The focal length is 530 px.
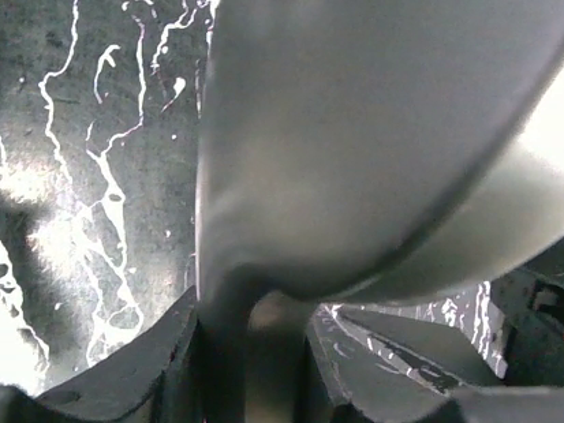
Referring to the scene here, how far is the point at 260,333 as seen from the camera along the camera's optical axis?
9.3cm

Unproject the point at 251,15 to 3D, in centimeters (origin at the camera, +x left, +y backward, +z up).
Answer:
(0.5, -8.2, 3.0)

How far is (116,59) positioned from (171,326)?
0.18 meters

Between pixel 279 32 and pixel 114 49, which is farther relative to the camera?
pixel 114 49

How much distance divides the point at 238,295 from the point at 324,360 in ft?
0.06

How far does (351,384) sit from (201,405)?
0.04 meters

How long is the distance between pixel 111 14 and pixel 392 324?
221 mm

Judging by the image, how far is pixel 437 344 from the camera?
0.29 meters

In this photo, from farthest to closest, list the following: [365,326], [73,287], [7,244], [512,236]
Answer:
[365,326] > [73,287] > [7,244] > [512,236]

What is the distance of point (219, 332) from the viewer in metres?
0.10

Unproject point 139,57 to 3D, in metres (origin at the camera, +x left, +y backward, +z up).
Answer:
(0.068, -0.255, 0.074)

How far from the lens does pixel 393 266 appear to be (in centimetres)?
6.7

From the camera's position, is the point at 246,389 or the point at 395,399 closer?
the point at 395,399

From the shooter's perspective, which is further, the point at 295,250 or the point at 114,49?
the point at 114,49

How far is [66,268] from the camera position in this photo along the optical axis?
0.24 metres

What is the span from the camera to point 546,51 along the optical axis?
0.05m

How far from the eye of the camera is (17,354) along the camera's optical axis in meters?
0.23

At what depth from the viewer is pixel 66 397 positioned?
0.07m

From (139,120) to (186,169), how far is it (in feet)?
0.12

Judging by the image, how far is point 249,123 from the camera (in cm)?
8.4

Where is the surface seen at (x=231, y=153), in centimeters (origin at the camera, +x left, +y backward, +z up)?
(0.8, -8.9, 1.0)

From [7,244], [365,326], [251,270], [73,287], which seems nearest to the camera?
[251,270]

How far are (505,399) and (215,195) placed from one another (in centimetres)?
6.6
